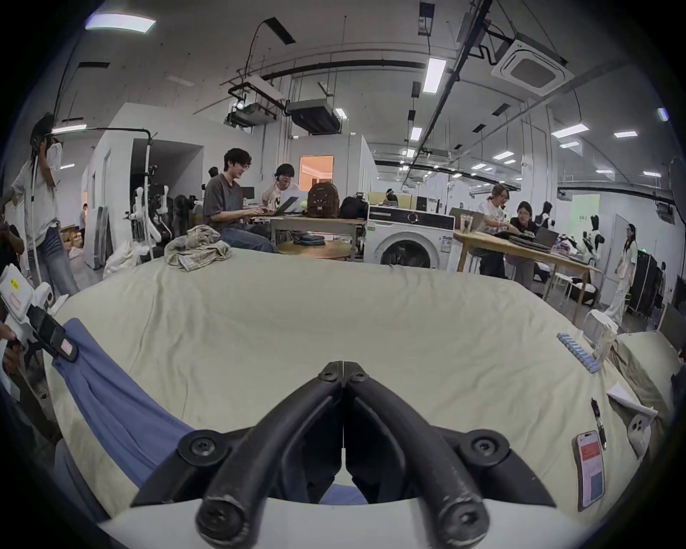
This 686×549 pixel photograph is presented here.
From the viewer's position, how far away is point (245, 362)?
0.314m

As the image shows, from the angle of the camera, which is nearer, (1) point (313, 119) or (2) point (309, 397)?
(2) point (309, 397)

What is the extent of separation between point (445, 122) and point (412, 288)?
8.363 m

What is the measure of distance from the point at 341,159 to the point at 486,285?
5982 mm

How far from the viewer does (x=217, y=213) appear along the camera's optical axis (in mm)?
1356

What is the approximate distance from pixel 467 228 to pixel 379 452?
1433 millimetres

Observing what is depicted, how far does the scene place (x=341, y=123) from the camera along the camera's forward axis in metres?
5.589

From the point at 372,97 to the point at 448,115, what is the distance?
2858 millimetres

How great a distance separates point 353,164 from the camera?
554.6cm

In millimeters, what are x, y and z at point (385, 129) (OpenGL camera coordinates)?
(1590, 5401, -6230)

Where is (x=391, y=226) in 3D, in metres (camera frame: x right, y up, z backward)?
(0.313, 0.309, -1.268)

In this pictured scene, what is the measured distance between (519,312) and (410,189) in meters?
7.630

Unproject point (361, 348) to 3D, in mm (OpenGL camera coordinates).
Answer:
(37, -146, -384)

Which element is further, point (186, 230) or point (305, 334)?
point (186, 230)

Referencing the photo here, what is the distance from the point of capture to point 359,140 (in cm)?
529.3

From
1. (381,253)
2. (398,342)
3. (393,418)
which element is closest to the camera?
(393,418)

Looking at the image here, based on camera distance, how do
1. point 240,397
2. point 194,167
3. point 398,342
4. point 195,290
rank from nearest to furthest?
point 240,397, point 398,342, point 195,290, point 194,167

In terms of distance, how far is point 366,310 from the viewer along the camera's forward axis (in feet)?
1.734

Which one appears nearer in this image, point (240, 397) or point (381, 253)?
point (240, 397)

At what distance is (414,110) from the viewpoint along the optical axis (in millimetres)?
5198

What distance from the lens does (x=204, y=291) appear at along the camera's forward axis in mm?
549

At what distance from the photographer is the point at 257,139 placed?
498.3 centimetres

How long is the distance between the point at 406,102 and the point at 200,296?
25.100 ft
